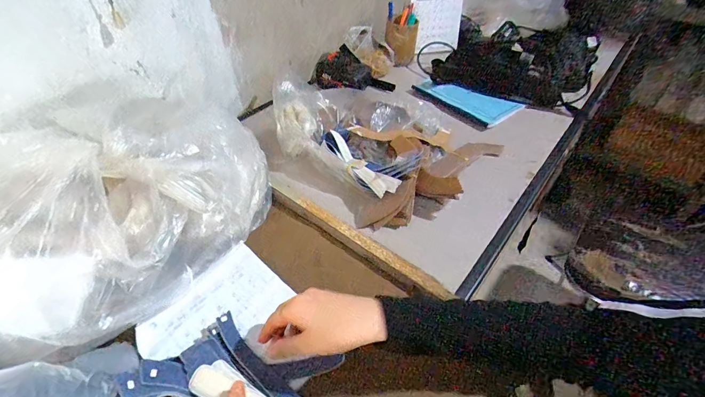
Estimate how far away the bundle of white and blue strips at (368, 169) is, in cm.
57.8
